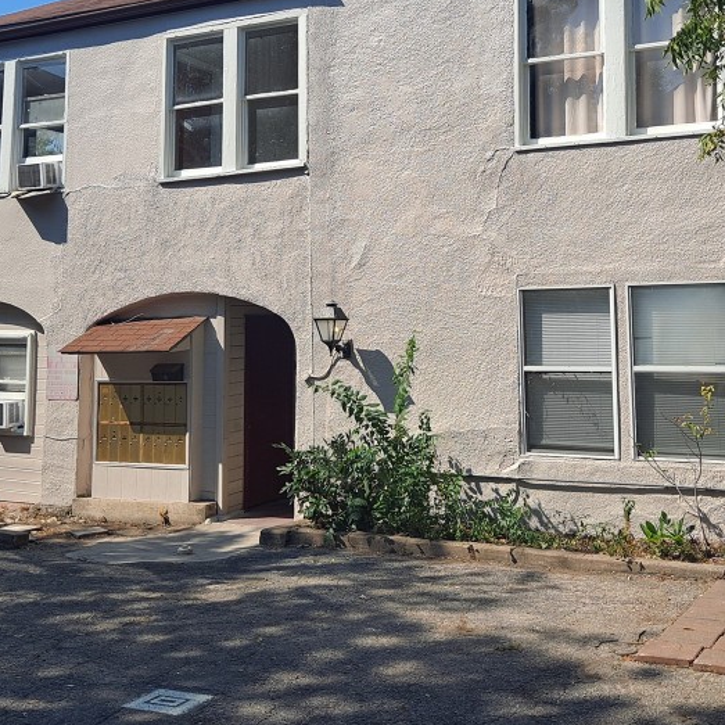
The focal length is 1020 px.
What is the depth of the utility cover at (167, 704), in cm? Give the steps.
Opposite edges: (124, 707), (211, 696)
Real size ≈ 41.1 cm
Size in the image = √((211 − 124)² + (707 − 696)²) = 88 px
Distance from the camera = focal length × real size ÷ size in the image = 1020 × 41.1 ÷ 88 = 476.4 cm
